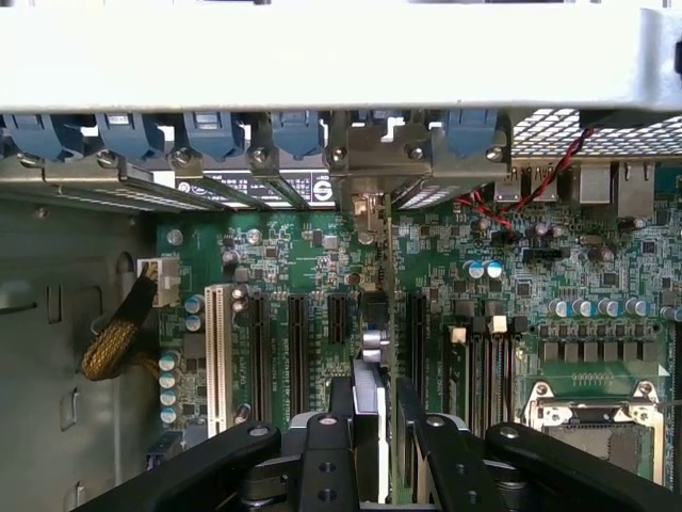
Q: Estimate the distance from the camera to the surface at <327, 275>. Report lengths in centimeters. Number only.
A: 22.0
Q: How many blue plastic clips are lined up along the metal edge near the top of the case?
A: Five blue clips
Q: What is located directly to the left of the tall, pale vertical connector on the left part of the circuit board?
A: A row of small cylindrical capacitors with blue markings is to the left of the pale connector.
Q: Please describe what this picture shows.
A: The picture shows the inside of an open computer case with a green circuit board, while a black robotic gripper holds a card upright over the board's slots.
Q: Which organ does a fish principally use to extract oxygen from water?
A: A fish principally uses its gills to extract oxygen from water.
